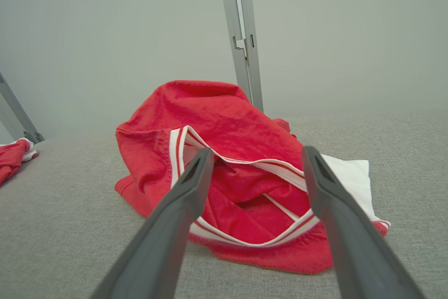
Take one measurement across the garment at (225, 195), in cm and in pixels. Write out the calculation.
Actual size ≈ 13.6 cm
Endpoints: (198, 243), (269, 118)
Size in pixels = √((269 − 198)² + (243 − 118)²) = 144 px
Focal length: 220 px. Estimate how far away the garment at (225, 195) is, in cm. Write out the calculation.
Distance from the camera = focal length × actual size ÷ size in pixels = 220 × 13.6 ÷ 144 = 20.8 cm
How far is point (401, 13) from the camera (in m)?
0.556
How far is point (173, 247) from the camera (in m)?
0.066
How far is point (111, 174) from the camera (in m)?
0.337
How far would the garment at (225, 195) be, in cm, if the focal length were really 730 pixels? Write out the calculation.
Distance from the camera = focal length × actual size ÷ size in pixels = 730 × 13.6 ÷ 144 = 68.9 cm
